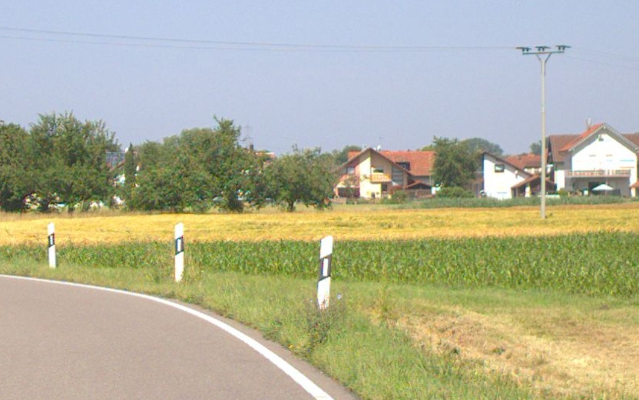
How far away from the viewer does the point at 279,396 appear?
19.5 m

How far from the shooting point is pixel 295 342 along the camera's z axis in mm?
26197

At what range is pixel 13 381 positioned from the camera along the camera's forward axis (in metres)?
22.6

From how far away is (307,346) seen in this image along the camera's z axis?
25.5 meters

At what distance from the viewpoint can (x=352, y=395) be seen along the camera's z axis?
63.8 ft

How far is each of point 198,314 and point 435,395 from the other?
50.4 feet

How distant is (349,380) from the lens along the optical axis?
21.0 m

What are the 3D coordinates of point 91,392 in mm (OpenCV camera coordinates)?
(-1803, 1513, 20757)

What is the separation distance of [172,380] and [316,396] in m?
2.67

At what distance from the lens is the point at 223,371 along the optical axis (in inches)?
886

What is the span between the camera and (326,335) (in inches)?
981

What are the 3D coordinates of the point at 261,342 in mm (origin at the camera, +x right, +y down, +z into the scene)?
(-586, 1433, 26634)

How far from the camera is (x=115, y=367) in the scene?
23.7 m

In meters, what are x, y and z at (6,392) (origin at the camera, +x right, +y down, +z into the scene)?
(-2.57, 1.57, 21.54)
